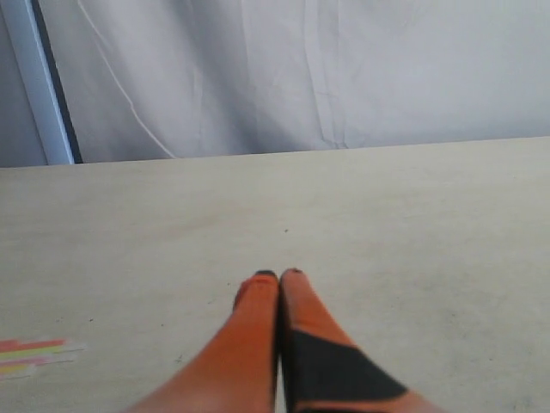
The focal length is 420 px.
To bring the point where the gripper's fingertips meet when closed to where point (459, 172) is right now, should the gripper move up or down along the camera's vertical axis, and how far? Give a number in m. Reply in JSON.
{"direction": "up", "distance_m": 0.053}

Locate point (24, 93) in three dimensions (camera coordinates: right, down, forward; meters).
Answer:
(-0.389, -0.146, 0.668)

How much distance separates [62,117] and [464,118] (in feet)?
2.207

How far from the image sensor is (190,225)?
50.8cm

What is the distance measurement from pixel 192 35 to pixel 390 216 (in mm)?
400

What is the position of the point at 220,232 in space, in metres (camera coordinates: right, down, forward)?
(-0.062, 0.053, 0.494)

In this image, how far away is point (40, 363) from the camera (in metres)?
0.336

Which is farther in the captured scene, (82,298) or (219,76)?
(219,76)

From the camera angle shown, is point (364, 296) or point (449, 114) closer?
point (364, 296)

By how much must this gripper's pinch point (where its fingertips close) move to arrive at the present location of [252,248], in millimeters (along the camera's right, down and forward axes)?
(-25, 36, 347)

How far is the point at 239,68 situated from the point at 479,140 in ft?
1.442

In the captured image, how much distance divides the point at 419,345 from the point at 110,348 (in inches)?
9.90

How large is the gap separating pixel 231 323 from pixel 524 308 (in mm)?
383

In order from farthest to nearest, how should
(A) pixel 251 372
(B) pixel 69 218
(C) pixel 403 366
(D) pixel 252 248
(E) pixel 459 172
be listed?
(E) pixel 459 172 > (B) pixel 69 218 > (D) pixel 252 248 > (C) pixel 403 366 > (A) pixel 251 372

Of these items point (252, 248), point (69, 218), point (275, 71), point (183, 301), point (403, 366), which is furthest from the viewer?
point (275, 71)

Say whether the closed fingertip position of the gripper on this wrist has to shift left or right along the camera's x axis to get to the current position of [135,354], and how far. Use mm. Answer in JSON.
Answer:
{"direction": "left", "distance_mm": 112}

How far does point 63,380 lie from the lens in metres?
0.322

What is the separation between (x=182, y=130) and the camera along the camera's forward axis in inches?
28.39

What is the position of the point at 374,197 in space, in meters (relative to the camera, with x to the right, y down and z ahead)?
(0.134, 0.014, 0.562)

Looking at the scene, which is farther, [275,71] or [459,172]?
[275,71]

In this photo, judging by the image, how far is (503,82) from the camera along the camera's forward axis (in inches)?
27.80

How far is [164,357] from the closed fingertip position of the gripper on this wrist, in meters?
0.258

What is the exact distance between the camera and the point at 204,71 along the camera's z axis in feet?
2.217

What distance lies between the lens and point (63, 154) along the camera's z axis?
0.717m

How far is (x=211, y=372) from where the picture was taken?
0.070 m

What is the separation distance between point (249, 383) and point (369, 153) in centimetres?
65.1

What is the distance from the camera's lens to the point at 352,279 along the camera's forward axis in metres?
0.418
